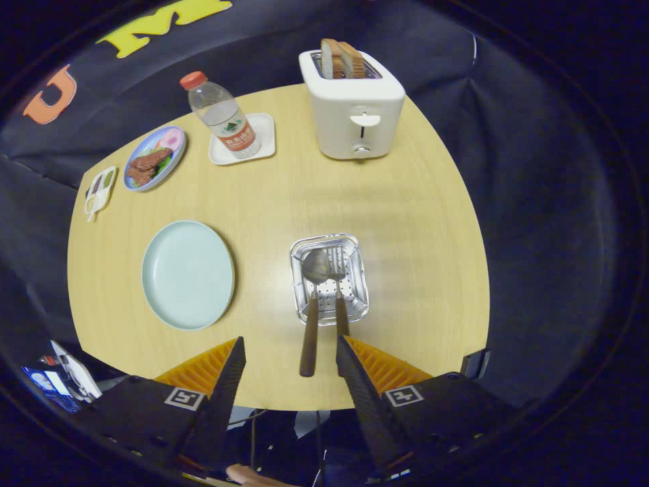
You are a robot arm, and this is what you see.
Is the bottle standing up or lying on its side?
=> The bottle is standing up.
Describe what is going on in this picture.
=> A light wooden table is set with a toaster, a bottle on a white tray, a plate of food, a pale round plate and a small divided dish. Near the middle, a spoon and a fork rest in a foil tray. Two gripper jaws with orange inner pads reach in from the bottom edge.
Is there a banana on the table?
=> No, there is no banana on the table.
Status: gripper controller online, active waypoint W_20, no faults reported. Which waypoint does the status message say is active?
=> W_20
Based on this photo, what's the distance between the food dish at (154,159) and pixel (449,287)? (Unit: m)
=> Around 0.664 m.
